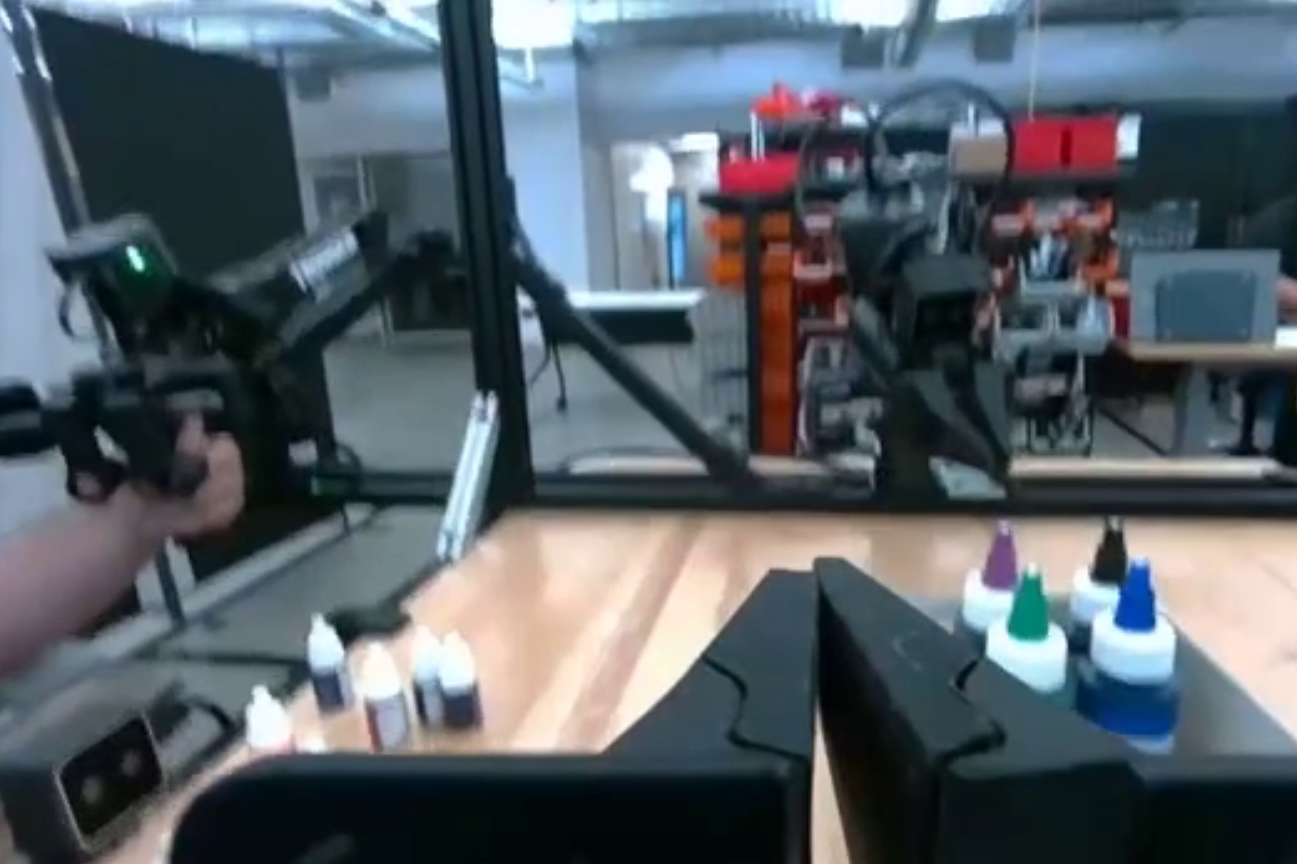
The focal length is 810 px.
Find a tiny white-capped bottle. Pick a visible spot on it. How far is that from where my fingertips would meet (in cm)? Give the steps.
Where the fingertips would meet: pixel (812, 586), depth ≈ 10.9 cm
Tiny white-capped bottle: pixel (322, 648), depth ≈ 42.5 cm
Forward = object depth - fingertip depth = 42.5 - 10.9 = 31.6 cm
Right of the fingertips ≈ -22.9 cm
Down from the fingertips ≈ 8.7 cm
Total distance = √(forward² + right² + down²) = √(31.6² + (-22.9)² + 8.7²) = 40.0 cm
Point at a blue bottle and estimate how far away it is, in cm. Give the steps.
Location: (1131, 668)
Edge pixels: (1089, 656), (1173, 656)
Apparent size = 1173 - 1089 = 84 px
True size ≈ 2.7 cm
Distance from the camera = focal length × true size / apparent size = 810 × 2.7 / 84 = 26.0 cm
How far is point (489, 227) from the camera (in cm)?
67.2
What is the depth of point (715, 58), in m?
4.558
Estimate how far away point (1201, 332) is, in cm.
209.5
